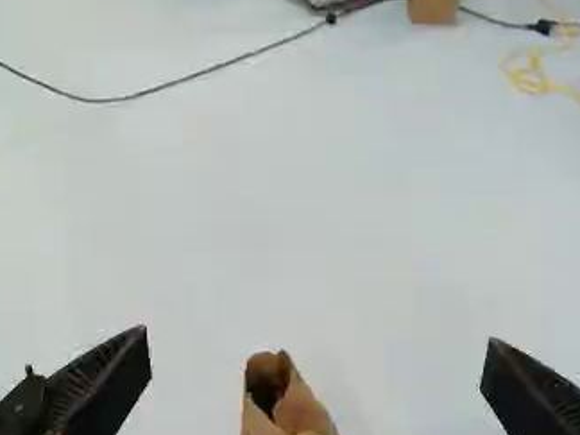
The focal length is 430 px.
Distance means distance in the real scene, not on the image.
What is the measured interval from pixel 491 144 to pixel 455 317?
0.69 meters

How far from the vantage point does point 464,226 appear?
1.15m

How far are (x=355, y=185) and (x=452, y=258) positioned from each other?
0.36m

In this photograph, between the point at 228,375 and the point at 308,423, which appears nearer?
the point at 308,423

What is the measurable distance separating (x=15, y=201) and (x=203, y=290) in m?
0.65

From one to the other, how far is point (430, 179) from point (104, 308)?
958 millimetres

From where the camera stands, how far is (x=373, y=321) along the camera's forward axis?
3.165 ft

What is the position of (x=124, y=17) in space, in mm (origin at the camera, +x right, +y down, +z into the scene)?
(-740, -898, 2018)

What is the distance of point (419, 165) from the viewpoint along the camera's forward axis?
132.0 cm

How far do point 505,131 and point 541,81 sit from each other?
15.61 inches

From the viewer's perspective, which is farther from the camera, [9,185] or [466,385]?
[9,185]

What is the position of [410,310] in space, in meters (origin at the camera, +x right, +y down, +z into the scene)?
(0.287, 0.220, 0.981)

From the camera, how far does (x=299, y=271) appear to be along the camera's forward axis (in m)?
1.07

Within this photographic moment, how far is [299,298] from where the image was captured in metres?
1.01

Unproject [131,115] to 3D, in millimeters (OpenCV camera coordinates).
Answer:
(-540, -347, 1519)

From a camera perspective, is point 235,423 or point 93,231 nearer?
point 235,423

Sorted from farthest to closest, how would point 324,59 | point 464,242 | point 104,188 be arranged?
point 324,59
point 104,188
point 464,242

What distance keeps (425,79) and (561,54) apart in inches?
25.86

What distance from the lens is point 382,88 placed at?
1601mm

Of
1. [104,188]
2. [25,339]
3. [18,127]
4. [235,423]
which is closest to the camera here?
[235,423]

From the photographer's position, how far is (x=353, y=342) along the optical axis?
3.051 ft

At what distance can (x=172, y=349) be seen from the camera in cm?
93.2

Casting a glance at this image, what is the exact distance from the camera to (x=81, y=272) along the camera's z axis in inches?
42.36
